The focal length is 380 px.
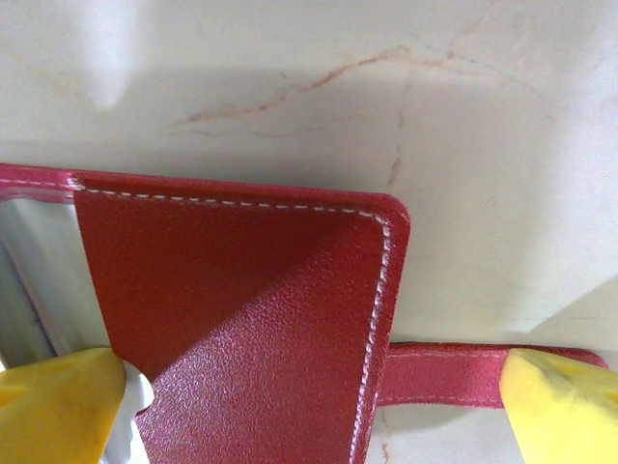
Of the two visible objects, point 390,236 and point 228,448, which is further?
point 228,448

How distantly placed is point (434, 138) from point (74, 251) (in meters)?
0.073

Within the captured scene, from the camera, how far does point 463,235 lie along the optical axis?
0.242ft

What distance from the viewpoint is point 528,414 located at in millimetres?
83

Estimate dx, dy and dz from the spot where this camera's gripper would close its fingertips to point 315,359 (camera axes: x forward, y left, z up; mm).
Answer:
(-12, 0, 6)

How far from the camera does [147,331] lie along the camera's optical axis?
3.24 inches

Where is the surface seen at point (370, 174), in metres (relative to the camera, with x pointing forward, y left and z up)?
(0.068, -0.011, 0.010)

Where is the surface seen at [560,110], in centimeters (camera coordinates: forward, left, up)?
(6.1, -4.1, 2.0)

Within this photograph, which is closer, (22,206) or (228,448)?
(22,206)

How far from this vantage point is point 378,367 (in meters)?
0.082

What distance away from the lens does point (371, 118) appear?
0.063 meters

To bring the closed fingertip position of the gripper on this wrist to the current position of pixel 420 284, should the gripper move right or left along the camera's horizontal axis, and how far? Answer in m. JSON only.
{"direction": "right", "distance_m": 0.023}

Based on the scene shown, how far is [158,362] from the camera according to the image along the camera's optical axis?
3.45 inches

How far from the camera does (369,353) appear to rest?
0.080 m

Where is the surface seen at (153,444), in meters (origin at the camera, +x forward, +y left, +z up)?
(0.105, 0.043, -0.059)

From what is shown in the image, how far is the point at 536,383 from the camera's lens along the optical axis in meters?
0.080

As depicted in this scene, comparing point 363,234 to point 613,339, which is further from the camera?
point 613,339

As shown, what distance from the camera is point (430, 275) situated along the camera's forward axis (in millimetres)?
79

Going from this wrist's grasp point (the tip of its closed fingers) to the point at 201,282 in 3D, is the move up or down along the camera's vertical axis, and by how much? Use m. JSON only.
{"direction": "up", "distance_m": 0.024}

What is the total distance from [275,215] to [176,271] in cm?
2.4

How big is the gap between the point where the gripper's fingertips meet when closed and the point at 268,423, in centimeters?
1.9

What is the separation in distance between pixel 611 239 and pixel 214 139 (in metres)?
0.078

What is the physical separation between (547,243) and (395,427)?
0.219 ft

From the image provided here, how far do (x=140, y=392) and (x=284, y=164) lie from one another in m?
0.070
